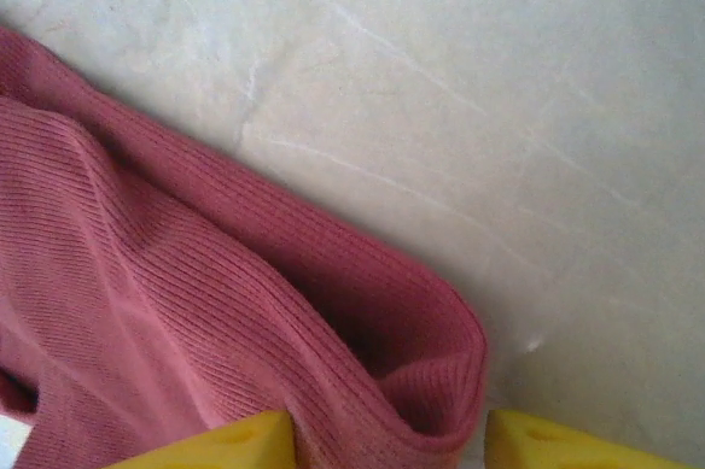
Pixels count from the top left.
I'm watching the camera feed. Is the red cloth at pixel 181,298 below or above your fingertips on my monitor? above
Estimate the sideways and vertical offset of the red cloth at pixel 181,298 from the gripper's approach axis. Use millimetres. 42 millimetres left / 22 millimetres up
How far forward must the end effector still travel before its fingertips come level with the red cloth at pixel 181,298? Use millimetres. 15 millimetres
